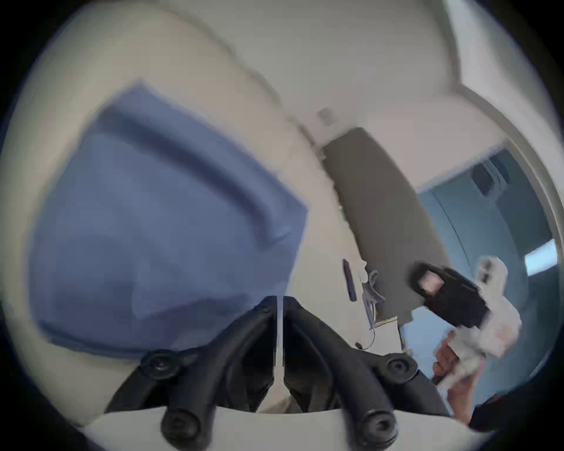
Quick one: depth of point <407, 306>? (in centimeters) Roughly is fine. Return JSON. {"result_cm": 63}
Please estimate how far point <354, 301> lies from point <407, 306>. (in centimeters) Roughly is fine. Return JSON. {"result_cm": 44}
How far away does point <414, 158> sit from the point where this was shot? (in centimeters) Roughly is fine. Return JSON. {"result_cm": 97}
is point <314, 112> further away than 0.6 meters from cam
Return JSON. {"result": true}
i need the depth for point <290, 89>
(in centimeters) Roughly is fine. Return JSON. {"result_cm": 100}
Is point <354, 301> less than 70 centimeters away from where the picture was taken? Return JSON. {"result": true}
